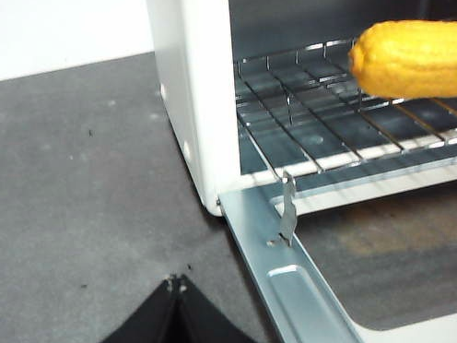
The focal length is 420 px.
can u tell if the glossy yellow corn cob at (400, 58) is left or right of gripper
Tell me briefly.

My answer: right.

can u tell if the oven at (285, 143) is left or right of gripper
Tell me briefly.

My answer: right.

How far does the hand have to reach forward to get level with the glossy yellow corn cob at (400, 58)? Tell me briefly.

It's 14.8 cm.

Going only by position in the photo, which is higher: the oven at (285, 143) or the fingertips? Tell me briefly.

In the photo, the oven at (285, 143) appears higher than the fingertips.

